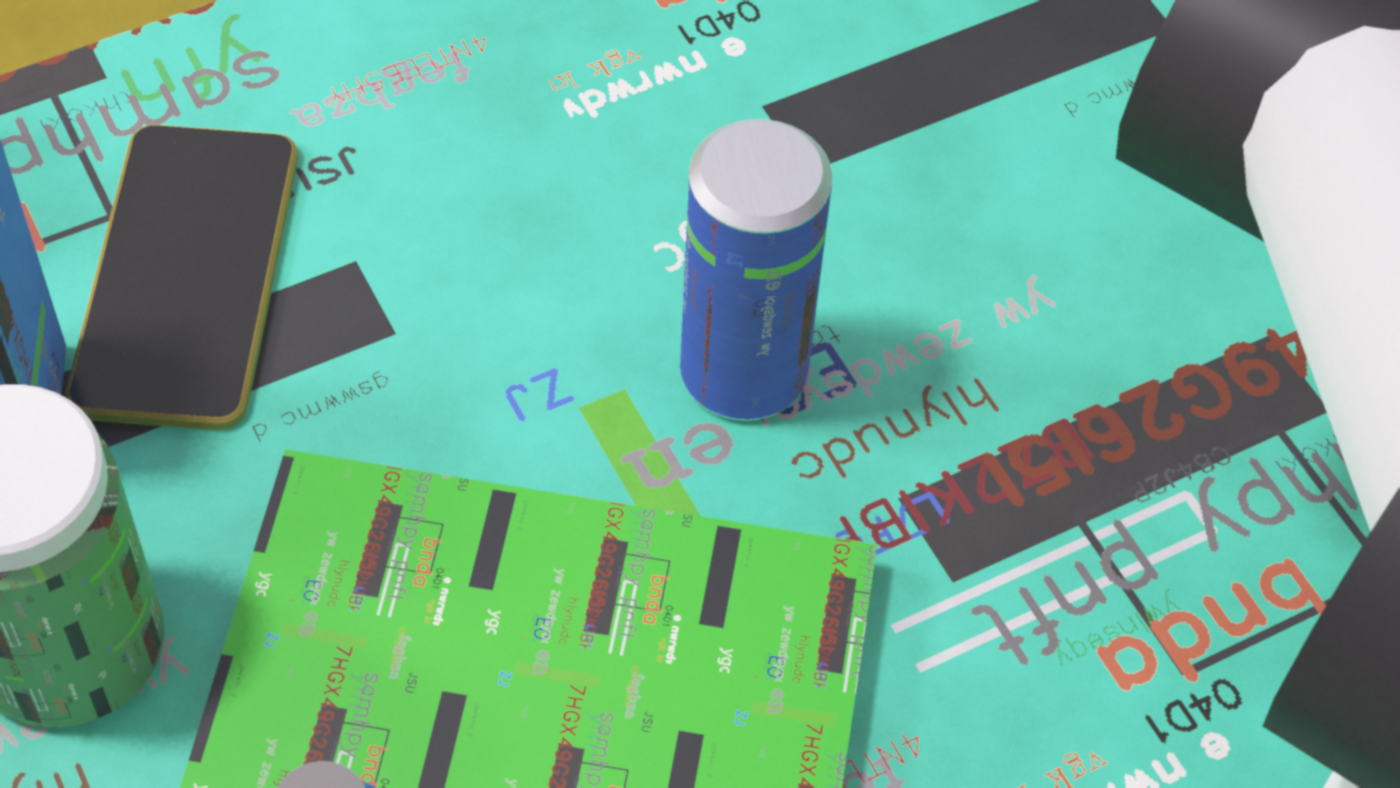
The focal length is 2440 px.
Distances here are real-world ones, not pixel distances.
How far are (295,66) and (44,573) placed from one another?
1.132 ft

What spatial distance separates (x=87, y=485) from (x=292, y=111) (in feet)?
1.000

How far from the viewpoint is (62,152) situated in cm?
106.1

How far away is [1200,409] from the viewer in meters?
1.007

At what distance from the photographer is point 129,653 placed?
89.1cm

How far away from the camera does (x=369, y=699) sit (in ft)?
2.959

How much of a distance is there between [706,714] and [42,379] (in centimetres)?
29.3

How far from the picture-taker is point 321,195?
41.44 inches

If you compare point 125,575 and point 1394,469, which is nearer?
point 1394,469

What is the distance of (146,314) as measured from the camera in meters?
1.005

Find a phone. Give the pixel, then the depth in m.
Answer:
(184, 278), 1.016 m

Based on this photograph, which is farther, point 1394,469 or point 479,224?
point 479,224

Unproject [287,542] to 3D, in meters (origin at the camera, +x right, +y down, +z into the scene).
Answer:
(-0.158, 0.057, 0.938)

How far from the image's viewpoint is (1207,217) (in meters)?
1.063

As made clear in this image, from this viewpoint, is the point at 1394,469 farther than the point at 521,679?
No

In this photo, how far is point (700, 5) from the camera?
1.121m

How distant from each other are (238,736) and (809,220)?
0.281 m

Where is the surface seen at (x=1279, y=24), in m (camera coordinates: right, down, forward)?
(0.174, -0.111, 0.733)
